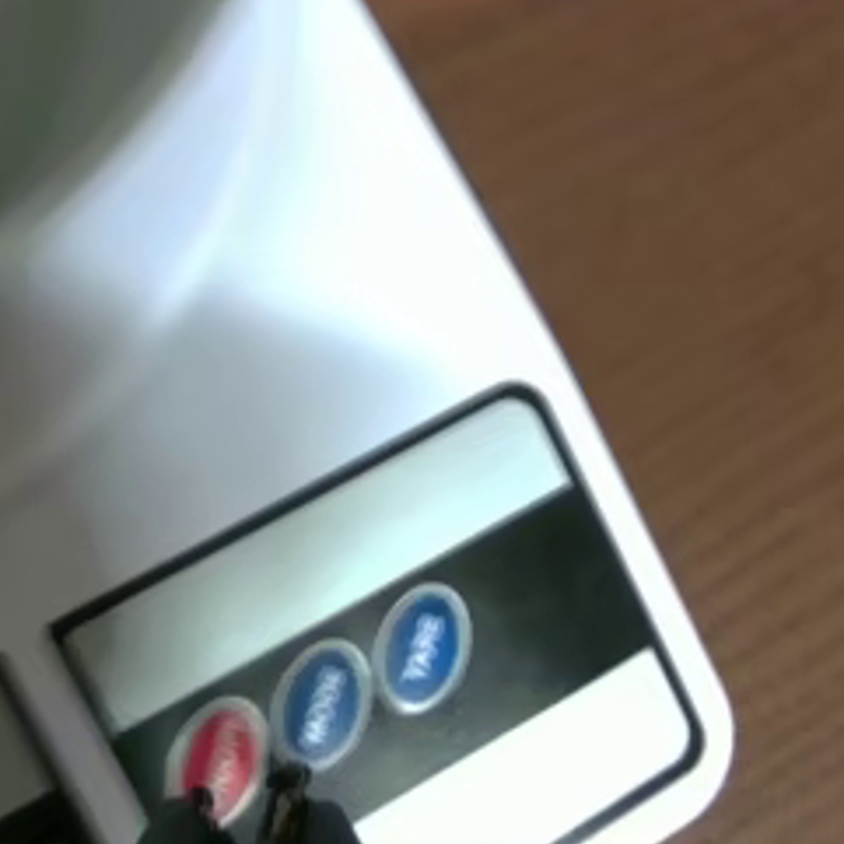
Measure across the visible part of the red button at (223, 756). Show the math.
Real size: about 1.2 cm
Opposite edges: (180, 729), (263, 782)
Size in pixels = sqrt((263 - 180)^2 + (782 - 729)^2) = 98 px
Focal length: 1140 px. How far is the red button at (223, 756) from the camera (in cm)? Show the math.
Depth = focal length * real size / size in pixels = 1140 * 1.2 / 98 = 14.0 cm
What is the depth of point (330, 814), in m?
0.090
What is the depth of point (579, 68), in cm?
17.9
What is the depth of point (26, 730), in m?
0.130
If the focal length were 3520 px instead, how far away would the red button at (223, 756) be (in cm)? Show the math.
Depth = focal length * real size / size in pixels = 3520 * 1.2 / 98 = 43.1 cm
